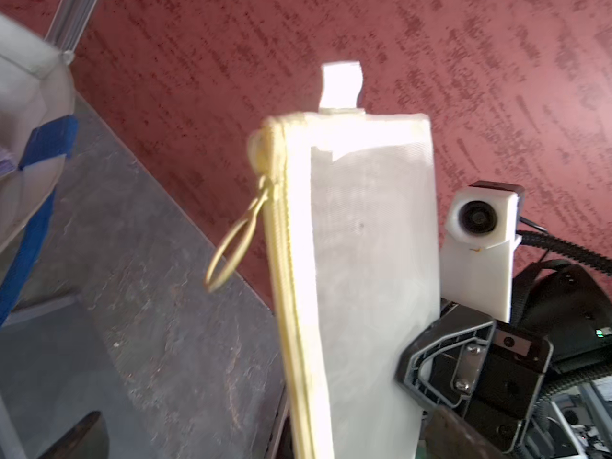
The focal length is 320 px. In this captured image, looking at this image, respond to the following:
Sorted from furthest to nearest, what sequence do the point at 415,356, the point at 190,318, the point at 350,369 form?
the point at 190,318
the point at 415,356
the point at 350,369

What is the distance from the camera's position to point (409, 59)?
0.52 metres

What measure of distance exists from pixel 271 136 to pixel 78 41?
2.384 feet

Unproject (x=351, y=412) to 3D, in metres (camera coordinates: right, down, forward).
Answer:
(0.017, 0.069, 0.131)

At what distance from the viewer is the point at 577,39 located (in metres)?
0.48

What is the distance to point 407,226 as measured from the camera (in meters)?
0.17

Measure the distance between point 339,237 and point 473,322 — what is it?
0.13 metres

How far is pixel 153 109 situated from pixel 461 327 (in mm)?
632

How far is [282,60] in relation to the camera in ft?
1.78

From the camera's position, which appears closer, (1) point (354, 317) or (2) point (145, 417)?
(1) point (354, 317)

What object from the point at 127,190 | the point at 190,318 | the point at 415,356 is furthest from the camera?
the point at 127,190

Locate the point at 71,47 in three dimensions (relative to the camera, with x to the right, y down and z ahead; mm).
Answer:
(-452, -327, 580)

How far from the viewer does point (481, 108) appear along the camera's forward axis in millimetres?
525

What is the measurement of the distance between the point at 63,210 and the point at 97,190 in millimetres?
70

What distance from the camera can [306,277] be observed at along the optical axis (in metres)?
0.10

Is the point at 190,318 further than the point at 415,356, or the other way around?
the point at 190,318

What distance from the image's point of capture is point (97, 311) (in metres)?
0.39

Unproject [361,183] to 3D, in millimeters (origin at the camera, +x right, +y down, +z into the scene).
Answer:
(20, -16, 125)

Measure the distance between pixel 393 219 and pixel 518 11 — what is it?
48.2 centimetres

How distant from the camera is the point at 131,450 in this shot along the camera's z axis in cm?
33.7

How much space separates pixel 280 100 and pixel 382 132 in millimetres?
470

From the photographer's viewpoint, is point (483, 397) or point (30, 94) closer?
point (483, 397)

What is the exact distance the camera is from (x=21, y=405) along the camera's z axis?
28.1cm
